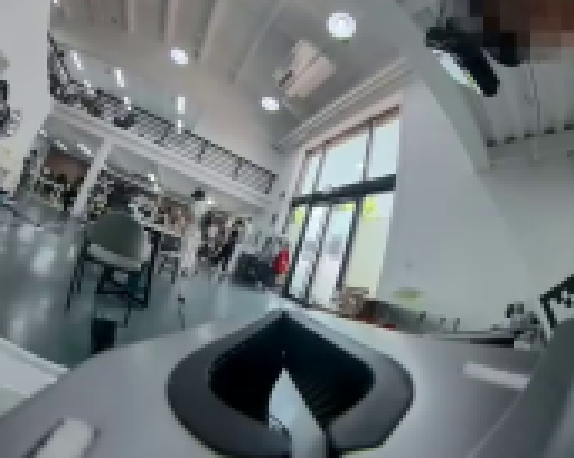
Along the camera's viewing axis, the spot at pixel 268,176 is 7.1 m out.
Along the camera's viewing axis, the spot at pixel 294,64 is 3.9 m out.
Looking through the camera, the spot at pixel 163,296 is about 2.1 m away.
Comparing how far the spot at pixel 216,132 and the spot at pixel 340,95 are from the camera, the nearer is the spot at pixel 340,95.
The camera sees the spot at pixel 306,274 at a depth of 4.5 m.
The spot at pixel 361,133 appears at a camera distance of 4.5 m.
